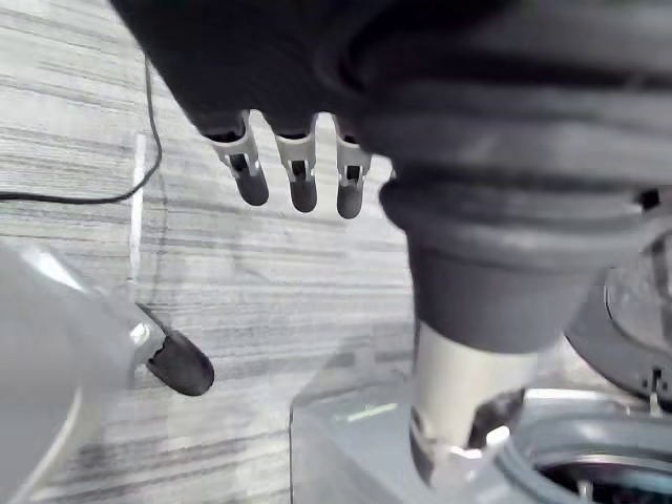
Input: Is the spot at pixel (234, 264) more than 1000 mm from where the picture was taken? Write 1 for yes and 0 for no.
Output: 0
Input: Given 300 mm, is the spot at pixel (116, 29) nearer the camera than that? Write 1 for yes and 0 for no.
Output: 0
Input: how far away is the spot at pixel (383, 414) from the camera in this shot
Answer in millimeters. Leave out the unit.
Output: 470
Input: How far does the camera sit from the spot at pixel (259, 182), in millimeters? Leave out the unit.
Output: 158
